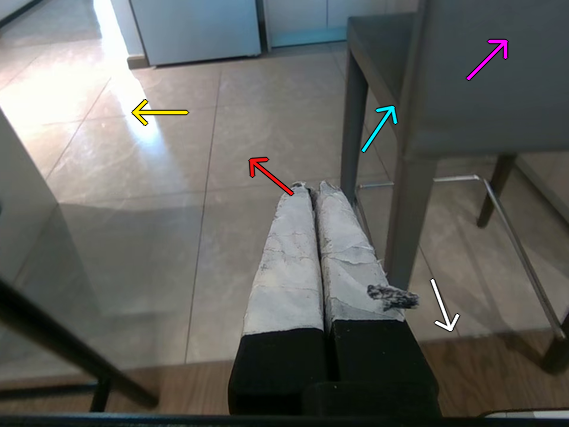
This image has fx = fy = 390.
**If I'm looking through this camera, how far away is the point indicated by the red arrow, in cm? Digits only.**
144.8

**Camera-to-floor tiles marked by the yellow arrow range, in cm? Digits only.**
179.7

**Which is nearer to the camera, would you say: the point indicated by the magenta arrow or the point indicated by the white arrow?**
point indicated by the magenta arrow

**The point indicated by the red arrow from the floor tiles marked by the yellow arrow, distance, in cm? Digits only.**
73.2

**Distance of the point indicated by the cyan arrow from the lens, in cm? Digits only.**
48.2

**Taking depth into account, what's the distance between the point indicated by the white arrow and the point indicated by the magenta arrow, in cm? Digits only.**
70.2

